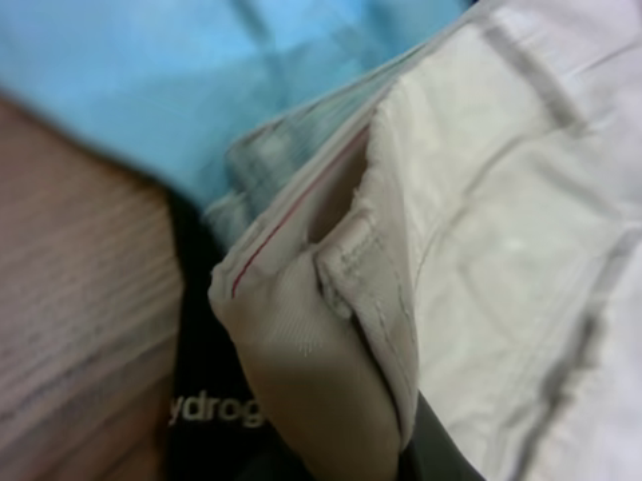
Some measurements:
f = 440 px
### What's the distance from my viewpoint to pixel (244, 119)? Tell me briefly.
It's 15.4 cm away.

### is pixel (264, 67) closer than 8.4 cm to the camera
Yes or no?
no

### how far away is pixel (20, 448) from the camera in this shot
Tell me briefly.
It's 13.3 cm away.

### How far does the camera sit from pixel (134, 282)? Tell me briefly.
It's about 15.5 cm away.

### How far is pixel (268, 83) from where the picture was taken? Tell me briefly.
Estimated at 16.1 cm.

